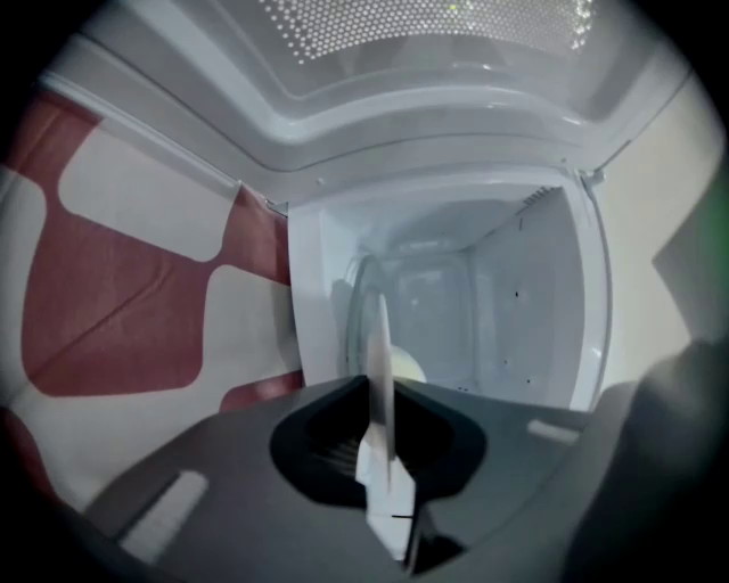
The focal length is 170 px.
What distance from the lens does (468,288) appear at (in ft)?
1.064

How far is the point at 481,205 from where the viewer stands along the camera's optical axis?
12.3 cm

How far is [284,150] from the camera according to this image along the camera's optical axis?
6.7 cm

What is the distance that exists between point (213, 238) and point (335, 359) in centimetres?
11.8

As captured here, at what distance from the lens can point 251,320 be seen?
10.5cm

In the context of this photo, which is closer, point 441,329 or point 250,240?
point 250,240

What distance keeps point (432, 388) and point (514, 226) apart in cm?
18.7

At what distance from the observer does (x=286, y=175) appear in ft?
0.275

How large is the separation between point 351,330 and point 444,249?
268 millimetres

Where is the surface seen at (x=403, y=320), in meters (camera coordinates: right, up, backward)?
(0.079, -0.064, -0.366)

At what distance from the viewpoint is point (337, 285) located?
0.449 ft

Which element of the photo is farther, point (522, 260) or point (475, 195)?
point (522, 260)

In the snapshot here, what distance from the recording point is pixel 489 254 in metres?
0.232

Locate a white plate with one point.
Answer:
(377, 341)

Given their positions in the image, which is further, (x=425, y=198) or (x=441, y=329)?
(x=441, y=329)

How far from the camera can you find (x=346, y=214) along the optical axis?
5.01 inches

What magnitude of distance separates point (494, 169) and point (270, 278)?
0.582ft

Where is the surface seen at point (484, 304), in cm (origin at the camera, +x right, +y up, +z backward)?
(21.2, -2.5, -27.6)
